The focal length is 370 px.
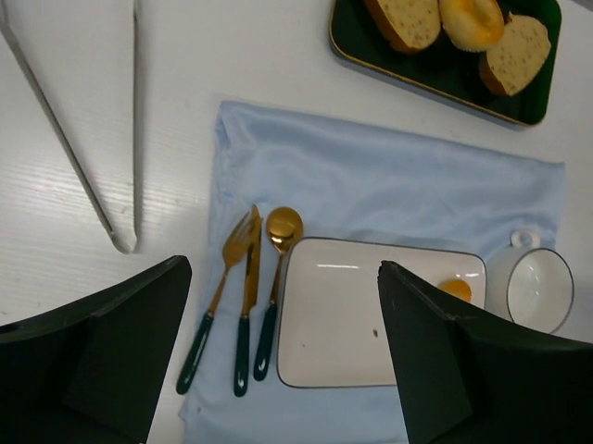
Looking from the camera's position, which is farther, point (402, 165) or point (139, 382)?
point (402, 165)

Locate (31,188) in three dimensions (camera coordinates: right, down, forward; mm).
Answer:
(-235, -33, 320)

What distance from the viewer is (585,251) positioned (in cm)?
52.3

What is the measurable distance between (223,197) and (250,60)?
0.482 feet

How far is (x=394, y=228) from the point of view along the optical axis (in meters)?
0.423

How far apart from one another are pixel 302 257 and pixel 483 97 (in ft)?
1.033

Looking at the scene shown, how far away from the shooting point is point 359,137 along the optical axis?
403 millimetres

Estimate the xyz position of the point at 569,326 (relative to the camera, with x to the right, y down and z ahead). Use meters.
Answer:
(0.391, 0.146, 0.515)

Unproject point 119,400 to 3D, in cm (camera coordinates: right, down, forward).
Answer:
(-4.6, 4.6, 9.4)

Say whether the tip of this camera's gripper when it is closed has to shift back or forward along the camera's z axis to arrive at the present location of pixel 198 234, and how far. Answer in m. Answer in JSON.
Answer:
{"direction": "forward", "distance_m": 0.212}

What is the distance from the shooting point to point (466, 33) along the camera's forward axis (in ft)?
1.292

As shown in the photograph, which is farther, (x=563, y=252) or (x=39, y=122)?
(x=563, y=252)

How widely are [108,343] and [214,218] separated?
0.275 meters

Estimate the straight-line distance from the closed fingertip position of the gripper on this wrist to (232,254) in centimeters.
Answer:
22.2

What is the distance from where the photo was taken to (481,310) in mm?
89

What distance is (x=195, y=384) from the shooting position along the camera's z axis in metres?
0.359

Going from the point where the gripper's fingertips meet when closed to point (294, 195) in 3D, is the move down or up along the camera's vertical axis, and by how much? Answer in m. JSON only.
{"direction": "up", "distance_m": 0.048}

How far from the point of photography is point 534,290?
0.470 meters

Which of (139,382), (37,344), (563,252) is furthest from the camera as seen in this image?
(563,252)

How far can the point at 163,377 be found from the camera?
0.125 metres

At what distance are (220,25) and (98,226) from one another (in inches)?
9.14

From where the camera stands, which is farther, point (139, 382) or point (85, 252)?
point (85, 252)

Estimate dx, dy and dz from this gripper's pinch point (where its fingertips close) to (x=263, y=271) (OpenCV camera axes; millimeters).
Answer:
(-28, 31, 230)

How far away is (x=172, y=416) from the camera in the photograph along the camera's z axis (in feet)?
1.169

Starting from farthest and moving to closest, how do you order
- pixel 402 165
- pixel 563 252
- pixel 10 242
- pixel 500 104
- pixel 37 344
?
pixel 563 252
pixel 500 104
pixel 402 165
pixel 10 242
pixel 37 344

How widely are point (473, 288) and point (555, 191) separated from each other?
0.603ft

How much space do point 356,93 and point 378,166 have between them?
86 mm
